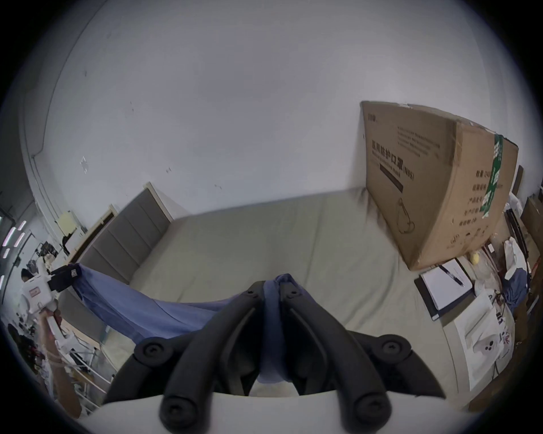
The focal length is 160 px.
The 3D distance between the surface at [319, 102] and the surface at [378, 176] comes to 46.4 centimeters.
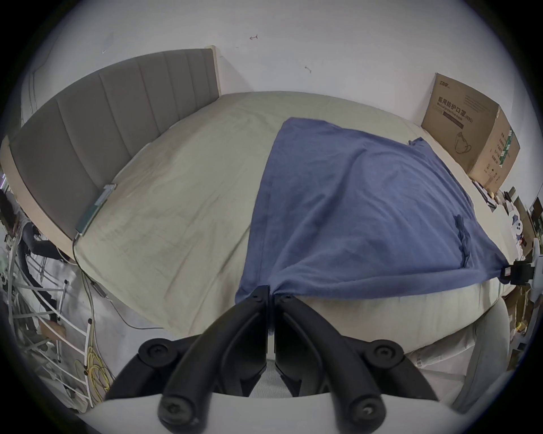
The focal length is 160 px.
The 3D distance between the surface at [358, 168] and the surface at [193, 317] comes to 36.8 centimeters.
